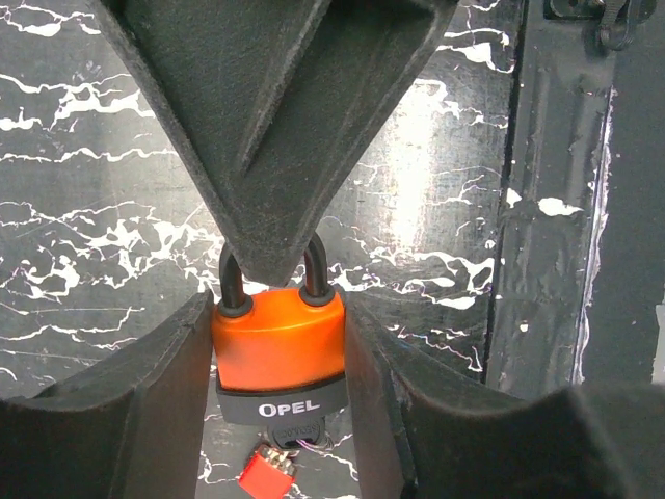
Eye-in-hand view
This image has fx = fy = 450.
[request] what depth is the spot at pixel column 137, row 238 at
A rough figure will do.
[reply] 32 cm
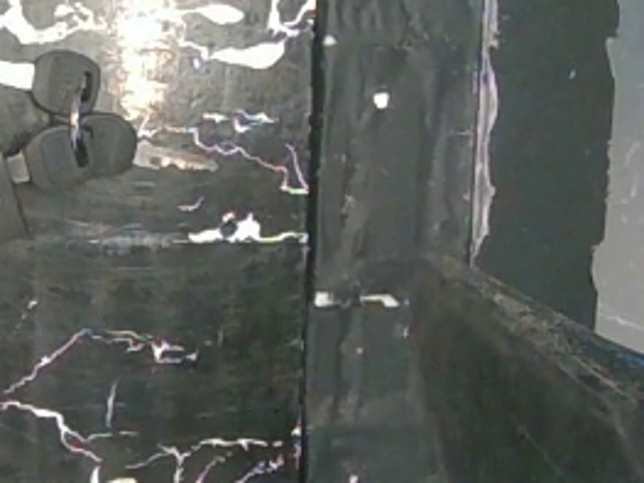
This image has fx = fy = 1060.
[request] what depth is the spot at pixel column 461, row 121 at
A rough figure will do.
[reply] 42 cm
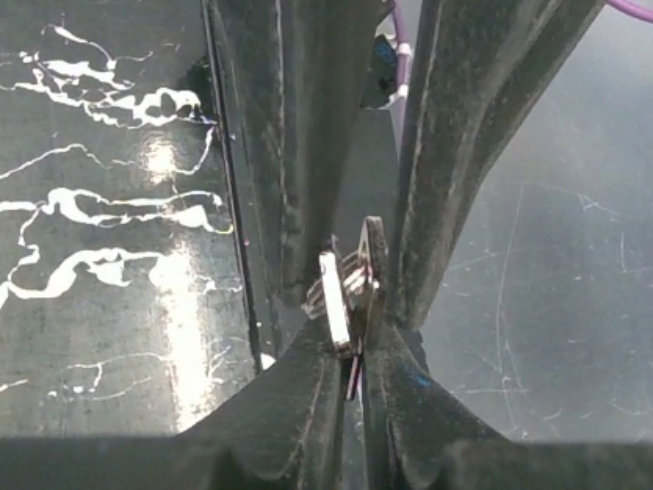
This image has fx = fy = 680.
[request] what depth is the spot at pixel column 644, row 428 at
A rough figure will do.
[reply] 54 cm
